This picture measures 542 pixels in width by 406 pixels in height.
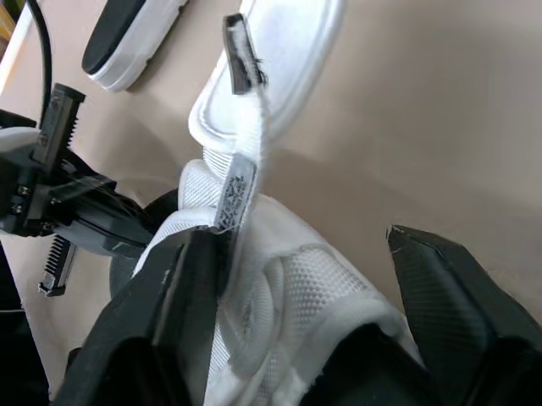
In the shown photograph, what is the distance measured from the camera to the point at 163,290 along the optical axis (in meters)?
0.062

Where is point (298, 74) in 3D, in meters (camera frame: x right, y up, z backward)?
(0.008, 0.040, -0.099)

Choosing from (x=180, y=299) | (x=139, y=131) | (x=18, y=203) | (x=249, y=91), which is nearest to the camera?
(x=180, y=299)

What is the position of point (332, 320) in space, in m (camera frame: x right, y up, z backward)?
(0.015, -0.027, -0.080)

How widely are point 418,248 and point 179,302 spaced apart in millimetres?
56

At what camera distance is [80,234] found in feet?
0.580

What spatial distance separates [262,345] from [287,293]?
1.5 centimetres

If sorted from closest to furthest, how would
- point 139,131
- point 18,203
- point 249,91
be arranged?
1. point 249,91
2. point 18,203
3. point 139,131

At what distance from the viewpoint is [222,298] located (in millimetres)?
89

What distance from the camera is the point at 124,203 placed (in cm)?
17.6

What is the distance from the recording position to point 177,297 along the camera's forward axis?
0.204 feet

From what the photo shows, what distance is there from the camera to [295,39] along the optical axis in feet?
0.341

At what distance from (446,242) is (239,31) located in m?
0.075

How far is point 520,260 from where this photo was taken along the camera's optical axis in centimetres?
10.2

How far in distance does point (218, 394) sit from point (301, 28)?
0.368 ft

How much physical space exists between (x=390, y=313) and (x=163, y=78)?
26.2cm

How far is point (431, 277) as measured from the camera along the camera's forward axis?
0.074 m

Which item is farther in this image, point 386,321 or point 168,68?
point 168,68

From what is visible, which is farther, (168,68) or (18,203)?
(168,68)

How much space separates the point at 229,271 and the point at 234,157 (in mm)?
30

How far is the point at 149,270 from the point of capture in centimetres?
6.8

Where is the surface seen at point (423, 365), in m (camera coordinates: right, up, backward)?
(0.035, -0.037, -0.075)
